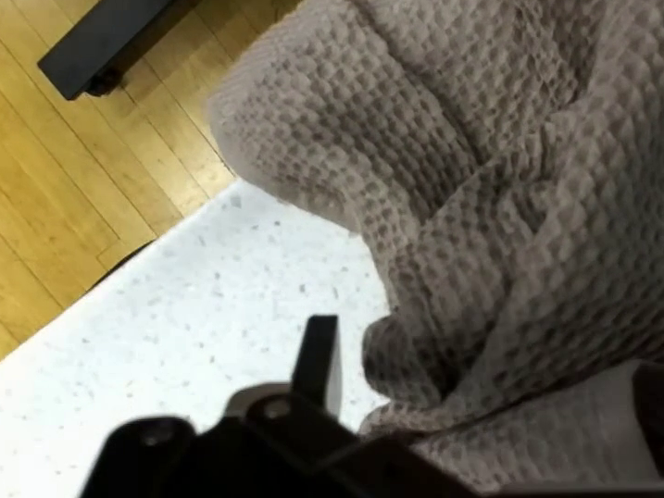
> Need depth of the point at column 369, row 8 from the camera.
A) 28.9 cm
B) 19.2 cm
B) 19.2 cm
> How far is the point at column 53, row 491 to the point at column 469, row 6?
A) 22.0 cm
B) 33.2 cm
A) 22.0 cm
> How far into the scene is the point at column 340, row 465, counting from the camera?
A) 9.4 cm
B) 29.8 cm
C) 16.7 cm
A) 9.4 cm
